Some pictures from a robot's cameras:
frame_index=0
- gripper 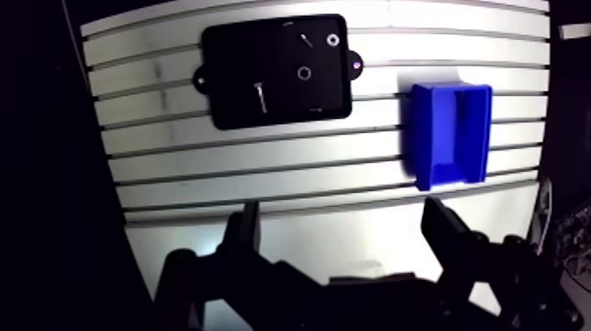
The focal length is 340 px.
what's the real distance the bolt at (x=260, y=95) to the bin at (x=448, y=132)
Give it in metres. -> about 0.304 m
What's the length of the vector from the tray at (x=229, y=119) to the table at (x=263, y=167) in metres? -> about 0.093 m
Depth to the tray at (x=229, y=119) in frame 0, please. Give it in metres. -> about 0.485 m
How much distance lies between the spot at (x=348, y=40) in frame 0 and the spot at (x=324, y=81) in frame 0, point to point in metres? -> about 0.069 m
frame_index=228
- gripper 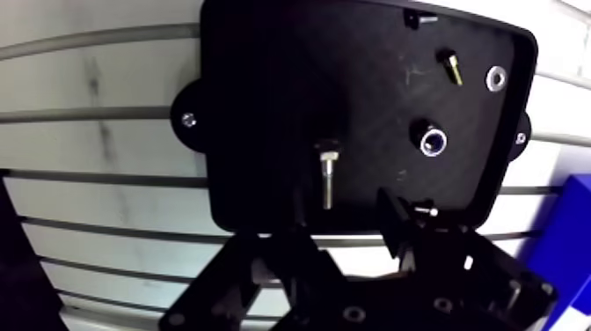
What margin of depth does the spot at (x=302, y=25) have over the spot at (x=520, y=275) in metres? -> about 0.073 m
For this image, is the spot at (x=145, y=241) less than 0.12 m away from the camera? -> nope
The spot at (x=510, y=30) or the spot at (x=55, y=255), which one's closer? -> the spot at (x=510, y=30)
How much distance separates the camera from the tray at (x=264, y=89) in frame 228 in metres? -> about 0.186 m
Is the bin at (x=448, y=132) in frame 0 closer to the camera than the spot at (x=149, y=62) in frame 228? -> nope
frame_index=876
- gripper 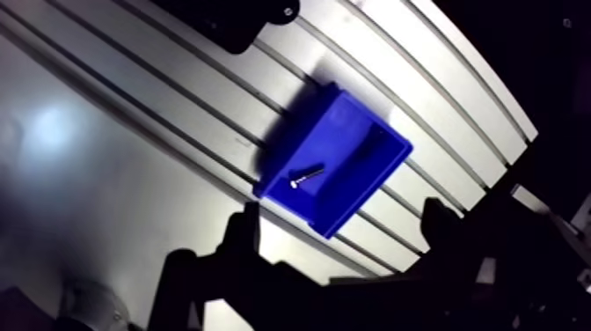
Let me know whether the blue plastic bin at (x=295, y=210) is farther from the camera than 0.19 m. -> yep
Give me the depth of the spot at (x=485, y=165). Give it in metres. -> about 0.427 m
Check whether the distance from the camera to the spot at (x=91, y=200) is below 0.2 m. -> nope
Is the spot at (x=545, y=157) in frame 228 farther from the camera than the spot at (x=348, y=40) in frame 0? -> nope
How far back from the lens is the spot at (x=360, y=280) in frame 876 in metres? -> about 0.510 m
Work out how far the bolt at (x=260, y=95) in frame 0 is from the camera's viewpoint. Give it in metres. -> about 0.465 m
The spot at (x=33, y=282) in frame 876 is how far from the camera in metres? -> about 0.558 m
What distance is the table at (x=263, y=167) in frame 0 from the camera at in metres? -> about 0.525 m
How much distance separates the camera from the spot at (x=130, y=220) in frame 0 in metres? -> about 0.554 m
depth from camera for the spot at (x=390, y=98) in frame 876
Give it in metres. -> about 0.397 m
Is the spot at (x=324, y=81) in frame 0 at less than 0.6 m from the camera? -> yep
